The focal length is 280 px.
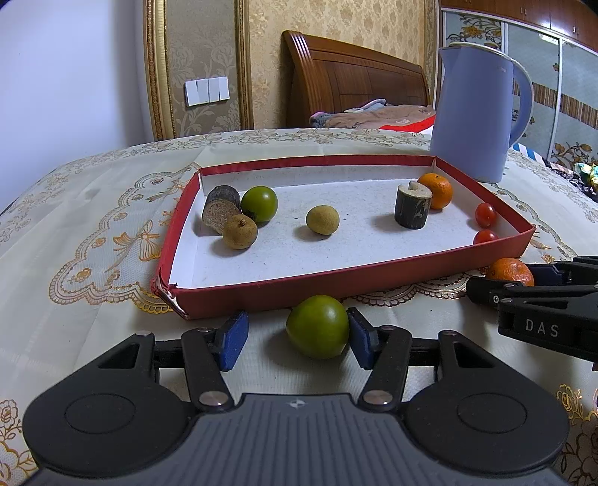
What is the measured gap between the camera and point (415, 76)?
6.293 feet

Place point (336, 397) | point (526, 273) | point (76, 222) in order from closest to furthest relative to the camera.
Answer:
point (336, 397), point (526, 273), point (76, 222)

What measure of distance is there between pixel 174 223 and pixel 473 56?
18.64 inches

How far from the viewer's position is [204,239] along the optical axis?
23.8 centimetres

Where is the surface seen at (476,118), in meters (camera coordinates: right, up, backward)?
(0.286, 0.205, -0.341)

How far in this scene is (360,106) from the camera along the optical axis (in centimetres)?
139.1

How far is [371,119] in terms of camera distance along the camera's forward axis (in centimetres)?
107.5

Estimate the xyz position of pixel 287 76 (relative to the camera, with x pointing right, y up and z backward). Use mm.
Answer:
(-41, 785, -1110)

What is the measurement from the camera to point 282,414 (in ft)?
0.179

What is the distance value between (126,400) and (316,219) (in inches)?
7.90

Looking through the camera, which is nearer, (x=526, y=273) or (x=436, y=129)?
(x=526, y=273)

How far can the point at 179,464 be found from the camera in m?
0.037

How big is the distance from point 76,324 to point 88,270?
0.067 m

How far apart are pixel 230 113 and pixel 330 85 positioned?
1.802 ft

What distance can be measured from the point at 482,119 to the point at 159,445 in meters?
0.502

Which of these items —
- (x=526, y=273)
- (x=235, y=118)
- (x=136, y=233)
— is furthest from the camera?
(x=235, y=118)

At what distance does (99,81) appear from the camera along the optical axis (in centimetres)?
59.9

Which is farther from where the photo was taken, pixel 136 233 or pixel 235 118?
pixel 235 118

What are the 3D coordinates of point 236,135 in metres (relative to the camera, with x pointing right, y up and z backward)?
(-0.130, 0.247, -0.567)

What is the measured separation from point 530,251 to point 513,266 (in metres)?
0.115

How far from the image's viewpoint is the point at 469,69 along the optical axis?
1.010 ft

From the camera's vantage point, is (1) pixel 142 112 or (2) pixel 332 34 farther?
(2) pixel 332 34

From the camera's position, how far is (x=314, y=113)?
1.120 m
